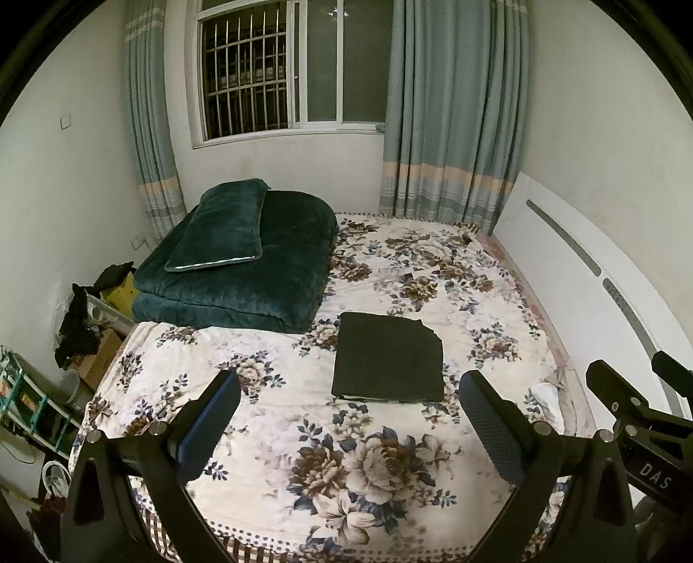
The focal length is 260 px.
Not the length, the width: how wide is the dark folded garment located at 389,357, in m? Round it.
0.32 metres
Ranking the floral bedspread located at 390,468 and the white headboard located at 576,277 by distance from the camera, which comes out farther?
the white headboard
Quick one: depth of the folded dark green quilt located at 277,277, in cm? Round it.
90 centimetres
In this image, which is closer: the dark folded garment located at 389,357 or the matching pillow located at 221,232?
the dark folded garment
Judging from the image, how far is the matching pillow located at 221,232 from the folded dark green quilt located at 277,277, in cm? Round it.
34 centimetres
